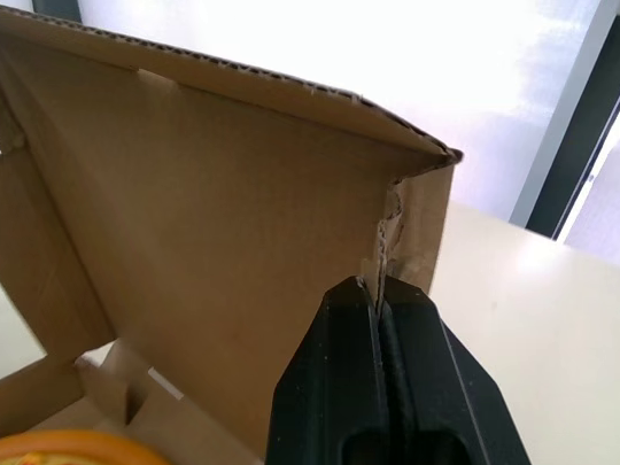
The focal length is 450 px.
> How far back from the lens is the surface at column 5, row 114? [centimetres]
19 centimetres
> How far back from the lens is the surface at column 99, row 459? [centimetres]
22 centimetres
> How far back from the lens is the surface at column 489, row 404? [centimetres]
6 centimetres
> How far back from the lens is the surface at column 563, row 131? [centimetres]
61 centimetres
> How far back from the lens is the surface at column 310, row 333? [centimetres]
7 centimetres
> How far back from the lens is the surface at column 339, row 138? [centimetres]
10 centimetres
